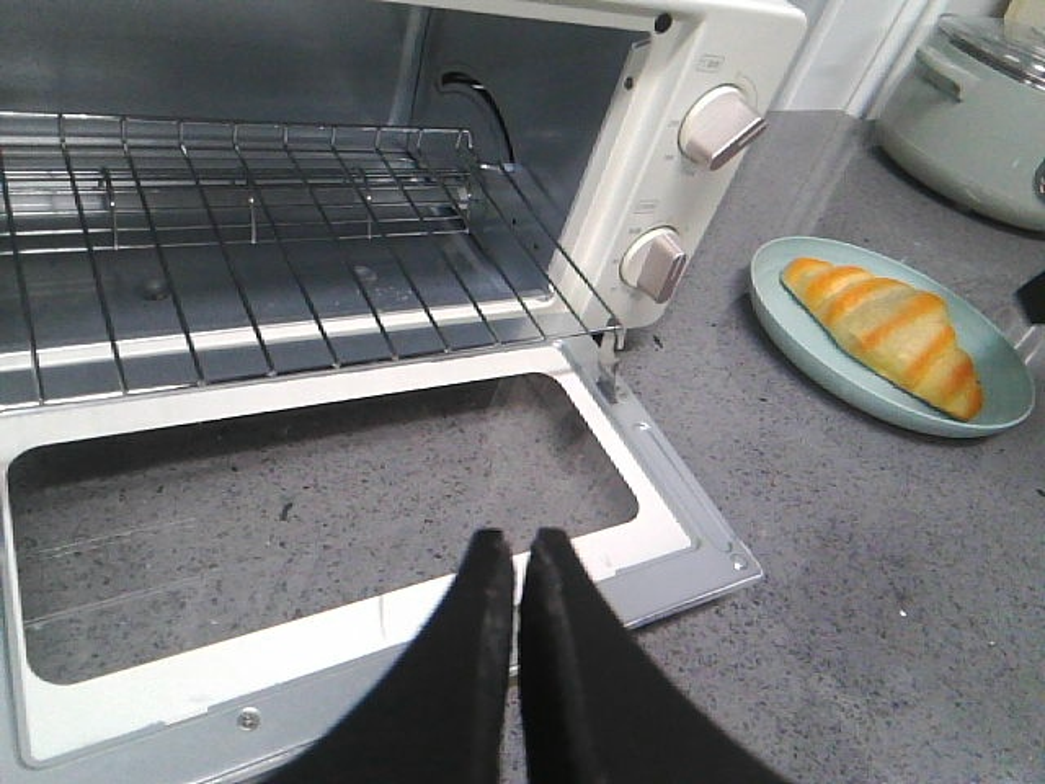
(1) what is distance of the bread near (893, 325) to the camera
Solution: About 53.4 cm.
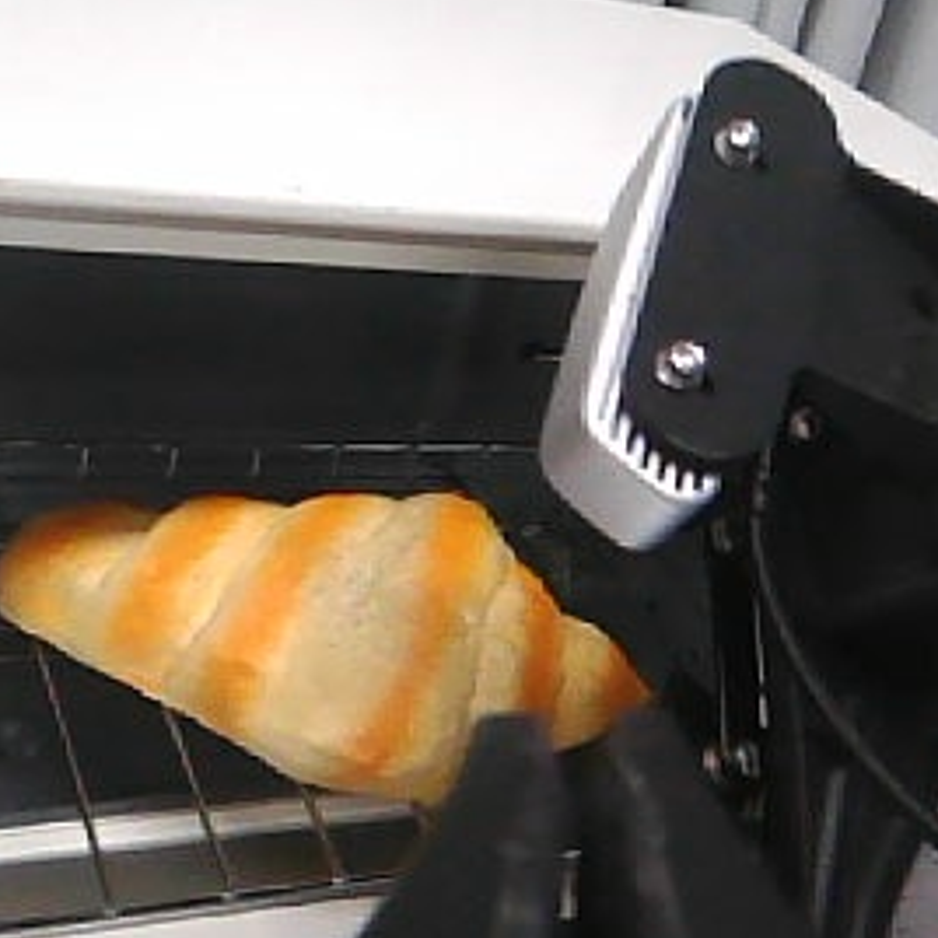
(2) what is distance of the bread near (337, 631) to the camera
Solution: About 36.1 cm.
